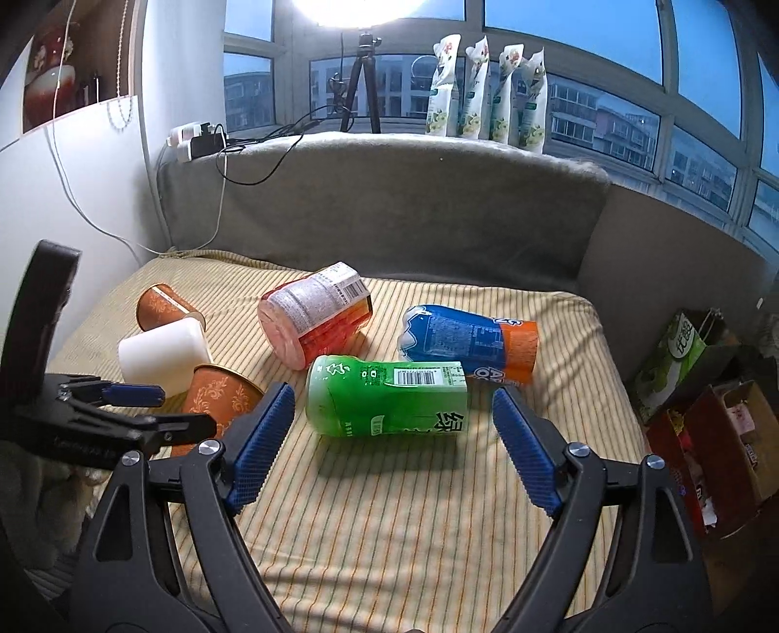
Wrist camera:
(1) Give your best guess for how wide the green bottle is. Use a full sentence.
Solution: To fit around the green bottle, the fingers should spread 53 mm.
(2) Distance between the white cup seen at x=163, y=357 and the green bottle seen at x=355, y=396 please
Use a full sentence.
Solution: The estimated distance from the green bottle seen at x=355, y=396 to the white cup seen at x=163, y=357 is 185 mm.
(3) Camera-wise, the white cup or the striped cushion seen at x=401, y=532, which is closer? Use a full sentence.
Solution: In the depth comparison of the white cup and the striped cushion seen at x=401, y=532, the closer one is the striped cushion.
